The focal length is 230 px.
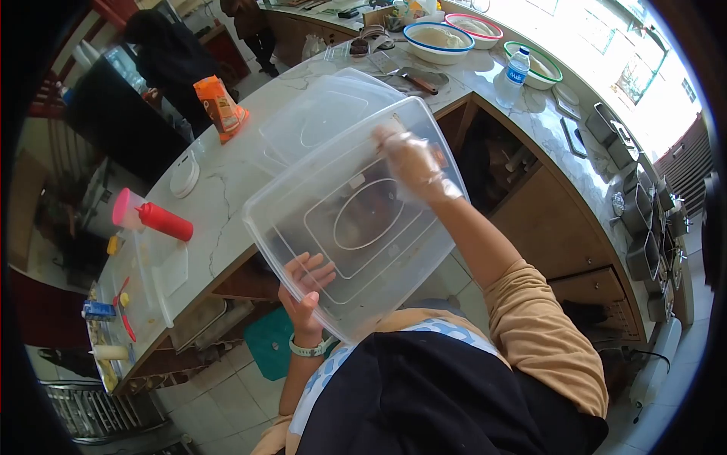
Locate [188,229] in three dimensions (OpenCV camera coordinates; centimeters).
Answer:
(-52.6, -0.9, 56.0)

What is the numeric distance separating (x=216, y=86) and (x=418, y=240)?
0.713 meters

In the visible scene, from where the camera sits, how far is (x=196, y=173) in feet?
2.058

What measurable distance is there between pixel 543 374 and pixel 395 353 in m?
0.158

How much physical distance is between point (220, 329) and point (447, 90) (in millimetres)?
1265

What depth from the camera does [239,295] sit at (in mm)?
710

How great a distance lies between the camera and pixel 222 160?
64.4 cm

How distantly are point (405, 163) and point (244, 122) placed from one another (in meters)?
0.643

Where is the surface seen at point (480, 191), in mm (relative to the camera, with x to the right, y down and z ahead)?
(531, -186, 957)

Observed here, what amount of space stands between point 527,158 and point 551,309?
2.855 ft

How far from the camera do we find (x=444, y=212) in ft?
1.111

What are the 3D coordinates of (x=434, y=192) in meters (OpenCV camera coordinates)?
(0.107, -0.059, 0.338)

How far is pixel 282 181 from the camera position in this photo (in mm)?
262

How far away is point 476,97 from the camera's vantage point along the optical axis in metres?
0.623

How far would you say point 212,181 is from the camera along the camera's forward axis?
624 mm

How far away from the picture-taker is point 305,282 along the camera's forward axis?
1.209ft

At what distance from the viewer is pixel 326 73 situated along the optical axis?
0.716 meters
